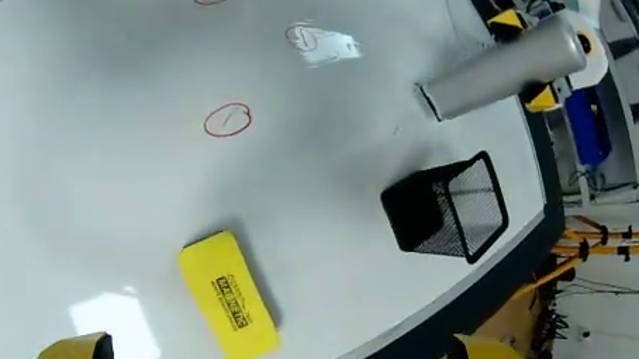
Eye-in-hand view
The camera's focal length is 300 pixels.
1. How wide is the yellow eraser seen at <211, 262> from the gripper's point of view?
Just about 4.8 cm.
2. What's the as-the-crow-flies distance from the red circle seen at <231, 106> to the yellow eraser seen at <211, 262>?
approx 14.2 cm
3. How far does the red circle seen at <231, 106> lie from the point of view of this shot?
It's about 26.1 cm away.
